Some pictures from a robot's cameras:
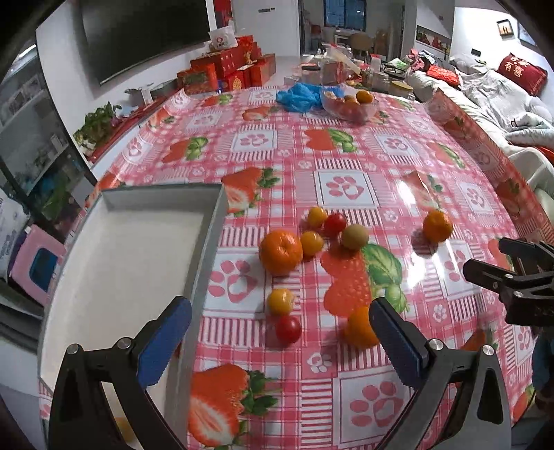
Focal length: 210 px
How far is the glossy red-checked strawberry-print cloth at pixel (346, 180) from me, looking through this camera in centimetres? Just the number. 26.8
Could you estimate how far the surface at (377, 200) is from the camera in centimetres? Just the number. 24.6
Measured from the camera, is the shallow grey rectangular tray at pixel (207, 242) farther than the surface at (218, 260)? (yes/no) No.
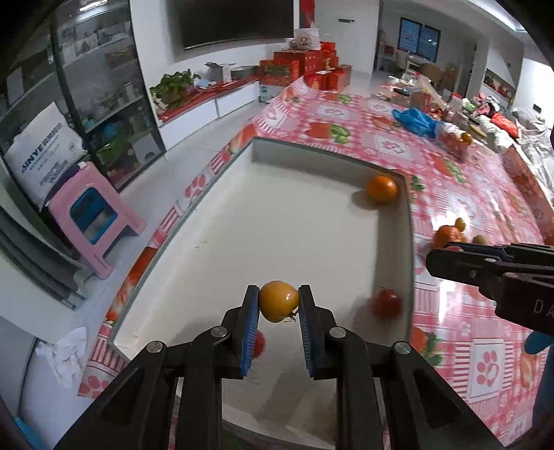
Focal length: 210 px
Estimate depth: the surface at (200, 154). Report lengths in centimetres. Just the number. 129.4
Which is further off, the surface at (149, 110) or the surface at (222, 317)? surface at (149, 110)
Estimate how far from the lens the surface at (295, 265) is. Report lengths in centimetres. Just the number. 19.6
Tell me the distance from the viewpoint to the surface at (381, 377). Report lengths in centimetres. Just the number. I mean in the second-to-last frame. 13.7
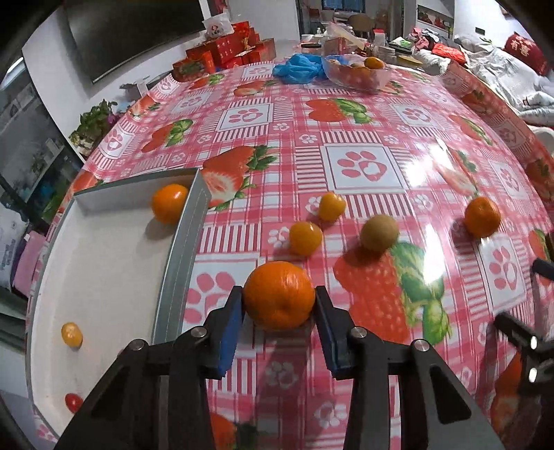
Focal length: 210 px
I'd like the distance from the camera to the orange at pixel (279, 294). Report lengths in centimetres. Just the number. 10.0
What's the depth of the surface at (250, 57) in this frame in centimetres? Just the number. 178.3
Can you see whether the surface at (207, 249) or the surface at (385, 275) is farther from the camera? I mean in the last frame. surface at (207, 249)
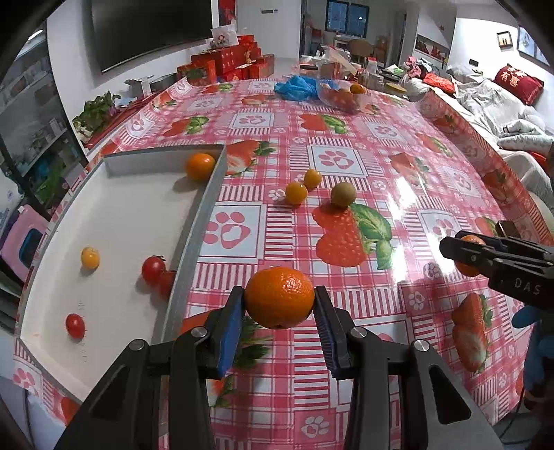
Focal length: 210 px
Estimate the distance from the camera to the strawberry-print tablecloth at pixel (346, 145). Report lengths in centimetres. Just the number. 29.7
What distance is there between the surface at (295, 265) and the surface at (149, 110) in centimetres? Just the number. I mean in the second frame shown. 139.6
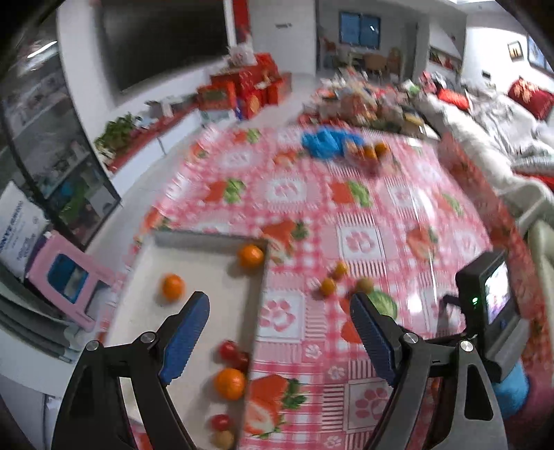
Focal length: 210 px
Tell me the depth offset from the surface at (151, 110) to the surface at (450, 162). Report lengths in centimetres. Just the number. -95.6
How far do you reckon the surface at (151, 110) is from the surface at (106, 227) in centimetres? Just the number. 112.3
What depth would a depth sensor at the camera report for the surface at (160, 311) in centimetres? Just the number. 26.4
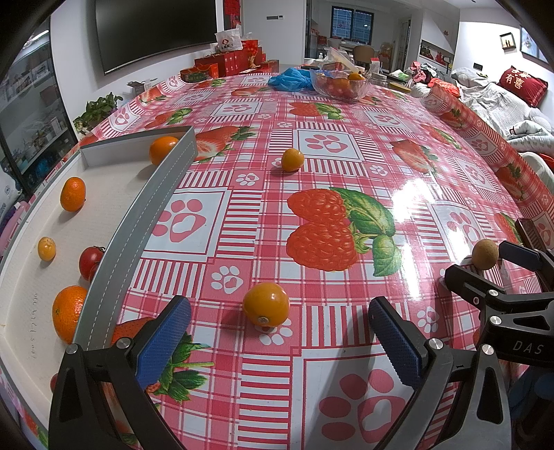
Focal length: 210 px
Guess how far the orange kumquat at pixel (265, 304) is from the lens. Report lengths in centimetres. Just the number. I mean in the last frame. 9.5
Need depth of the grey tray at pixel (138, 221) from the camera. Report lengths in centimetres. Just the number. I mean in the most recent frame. 12.5
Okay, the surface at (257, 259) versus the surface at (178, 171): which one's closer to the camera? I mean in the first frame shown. surface at (257, 259)
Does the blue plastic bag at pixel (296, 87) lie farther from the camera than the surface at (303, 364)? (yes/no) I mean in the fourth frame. Yes.
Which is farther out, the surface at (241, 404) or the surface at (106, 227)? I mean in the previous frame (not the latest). surface at (106, 227)
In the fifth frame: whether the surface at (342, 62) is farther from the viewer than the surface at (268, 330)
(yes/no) Yes.
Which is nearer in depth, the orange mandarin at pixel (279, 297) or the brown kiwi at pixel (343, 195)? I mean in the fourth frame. orange mandarin
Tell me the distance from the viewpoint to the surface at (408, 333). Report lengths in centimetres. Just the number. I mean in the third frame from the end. 14.4
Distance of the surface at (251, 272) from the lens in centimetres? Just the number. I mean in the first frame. 20.2
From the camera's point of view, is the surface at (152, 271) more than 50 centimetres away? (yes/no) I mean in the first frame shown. No.
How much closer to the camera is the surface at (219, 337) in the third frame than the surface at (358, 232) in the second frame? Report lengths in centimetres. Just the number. 14.7
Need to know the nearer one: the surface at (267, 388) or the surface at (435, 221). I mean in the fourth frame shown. surface at (267, 388)
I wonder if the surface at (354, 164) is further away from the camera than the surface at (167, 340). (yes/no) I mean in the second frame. Yes.
